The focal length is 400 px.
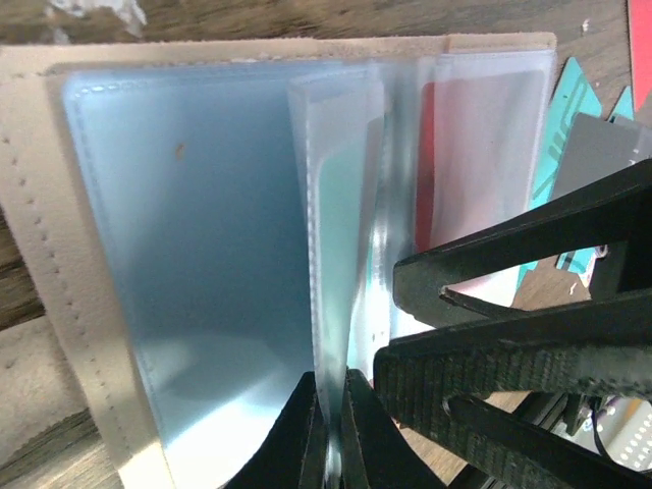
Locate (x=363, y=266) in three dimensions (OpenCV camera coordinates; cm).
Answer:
(0.9, 0.5, 10.7)

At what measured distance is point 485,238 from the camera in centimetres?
10.6

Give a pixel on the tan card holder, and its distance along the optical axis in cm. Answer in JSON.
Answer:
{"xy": [41, 204], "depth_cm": 6.1}

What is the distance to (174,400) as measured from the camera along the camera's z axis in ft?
0.289

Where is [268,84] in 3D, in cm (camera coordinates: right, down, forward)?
(-1.2, -3.2, 7.8)

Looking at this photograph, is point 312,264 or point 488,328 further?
point 312,264

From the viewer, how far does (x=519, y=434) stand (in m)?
0.076

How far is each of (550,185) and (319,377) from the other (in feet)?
0.504

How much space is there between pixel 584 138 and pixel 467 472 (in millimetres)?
208

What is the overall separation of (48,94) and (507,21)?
0.421 feet

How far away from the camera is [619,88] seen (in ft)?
0.655

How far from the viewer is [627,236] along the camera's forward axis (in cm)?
10.0

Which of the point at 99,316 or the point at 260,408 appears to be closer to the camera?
the point at 99,316

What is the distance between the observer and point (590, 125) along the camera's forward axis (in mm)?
188

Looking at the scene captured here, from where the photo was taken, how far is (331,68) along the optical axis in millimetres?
86

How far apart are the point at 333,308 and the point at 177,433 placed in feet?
0.153

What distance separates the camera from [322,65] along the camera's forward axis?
8.4 cm
